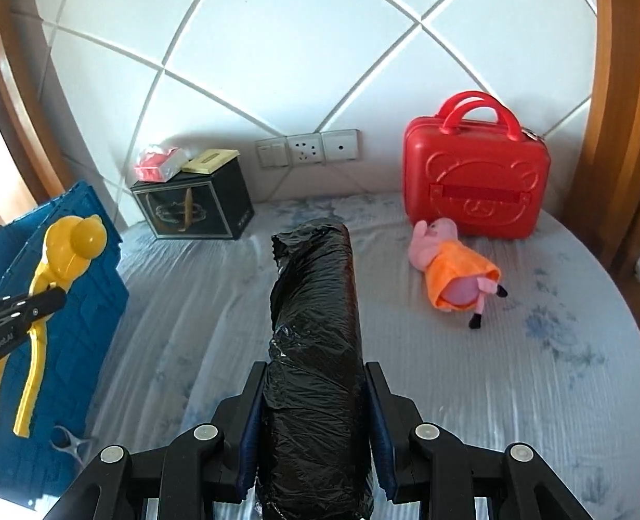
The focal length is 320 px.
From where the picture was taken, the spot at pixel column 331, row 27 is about fifty-five centimetres away.
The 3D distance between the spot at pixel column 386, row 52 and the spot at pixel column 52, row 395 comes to ninety centimetres.
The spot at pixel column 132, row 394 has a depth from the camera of forty-eight centimetres.
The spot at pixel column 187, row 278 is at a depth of sixty-nine centimetres.
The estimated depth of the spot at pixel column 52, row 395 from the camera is thirty-four centimetres.
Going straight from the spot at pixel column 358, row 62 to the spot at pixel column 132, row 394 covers eighty-one centimetres.
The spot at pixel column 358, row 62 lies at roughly sixty-one centimetres from the camera.
